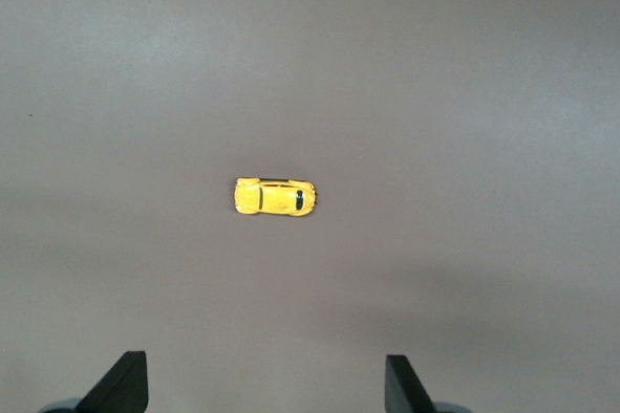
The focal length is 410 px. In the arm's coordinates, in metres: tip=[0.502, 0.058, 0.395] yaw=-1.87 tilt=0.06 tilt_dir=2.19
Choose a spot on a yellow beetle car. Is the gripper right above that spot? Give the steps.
Yellow beetle car: at (283, 197)
Spot straight below the gripper: (295, 214)
Offset right in the picture ≈ -0.014 m
Offset up in the picture ≈ 0.024 m
Picture right, in the arm's axes = (cos(yaw), sin(yaw)) = (cos(-1.87), sin(-1.87)) = (-0.295, -0.956)
Picture up, in the arm's axes = (-sin(yaw), cos(yaw)) = (0.956, -0.295)
Move = offset right × picture right + offset up × picture up = -0.014 × (-0.295, -0.956) + 0.024 × (0.956, -0.295) = (0.027, 0.006) m
Target = tip + move = (0.502, 0.058) + (0.027, 0.006) = (0.529, 0.064) m
Length of the move = √(0.027² + 0.006²) = 0.028 m
Lined up (within 0.02 m)? 0.028 ≥ 0.02, so no
